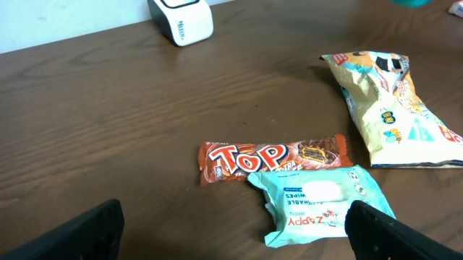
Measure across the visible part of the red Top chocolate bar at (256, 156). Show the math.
Actual size ≈ 17.2 cm
Edges: (199, 164), (346, 145)
Apparent size = √((346 - 199)² + (164 - 145)²) = 148 px
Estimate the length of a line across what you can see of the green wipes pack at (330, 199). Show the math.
Actual size ≈ 10.9 cm
Edges: (267, 209), (381, 192)
Apparent size = √((381 - 267)² + (209 - 192)²) = 115 px
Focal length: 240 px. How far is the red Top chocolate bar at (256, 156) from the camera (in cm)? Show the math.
Depth = focal length · actual size / apparent size = 240 · 17.2 / 148 = 27.9 cm
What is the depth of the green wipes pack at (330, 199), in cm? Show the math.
Depth = focal length · actual size / apparent size = 240 · 10.9 / 115 = 22.7 cm
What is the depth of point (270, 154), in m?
0.261
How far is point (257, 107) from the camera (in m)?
0.336
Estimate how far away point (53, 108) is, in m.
0.326
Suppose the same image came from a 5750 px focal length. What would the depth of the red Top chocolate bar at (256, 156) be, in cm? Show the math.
Depth = focal length · actual size / apparent size = 5750 · 17.2 / 148 = 668.2 cm
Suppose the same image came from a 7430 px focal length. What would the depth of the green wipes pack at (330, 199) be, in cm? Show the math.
Depth = focal length · actual size / apparent size = 7430 · 10.9 / 115 = 704.2 cm
